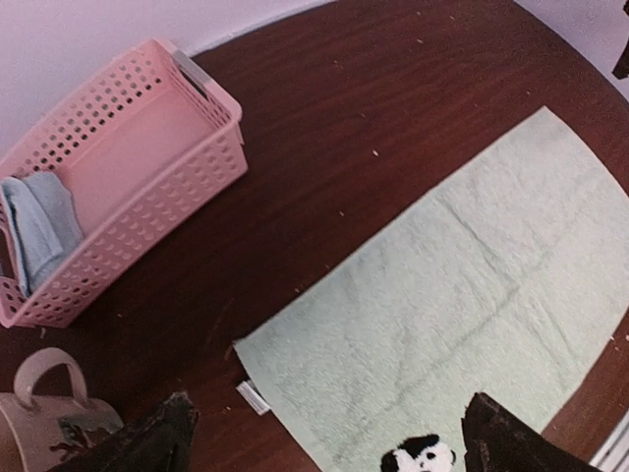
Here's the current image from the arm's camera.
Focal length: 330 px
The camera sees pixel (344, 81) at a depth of 370mm.
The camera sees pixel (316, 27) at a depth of 412mm.
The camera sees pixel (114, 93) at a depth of 321mm.
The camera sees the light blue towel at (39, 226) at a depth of 250mm.
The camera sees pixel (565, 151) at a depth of 336mm.
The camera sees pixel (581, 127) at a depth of 354mm.
